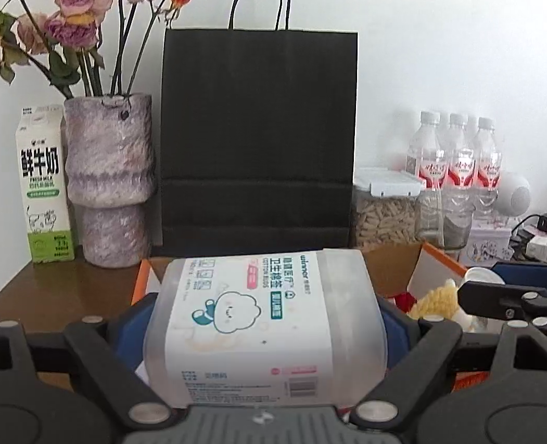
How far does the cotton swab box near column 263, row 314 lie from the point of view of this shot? Maybe 0.123 m.
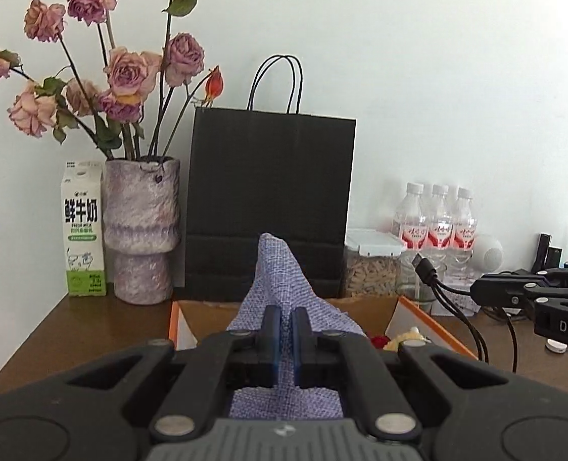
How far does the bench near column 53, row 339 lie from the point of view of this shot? Maybe 0.455 m.
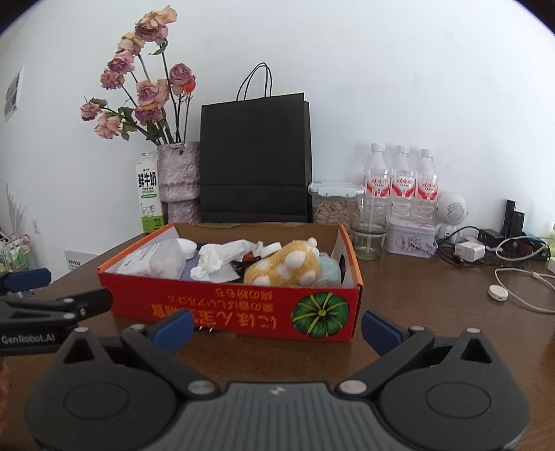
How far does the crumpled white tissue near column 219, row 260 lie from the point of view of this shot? Maybe 0.330 m.
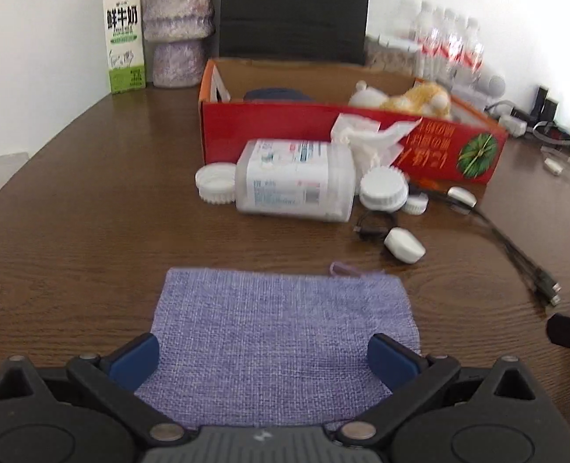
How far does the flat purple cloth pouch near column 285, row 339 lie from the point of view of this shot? Maybe 0.160 m.
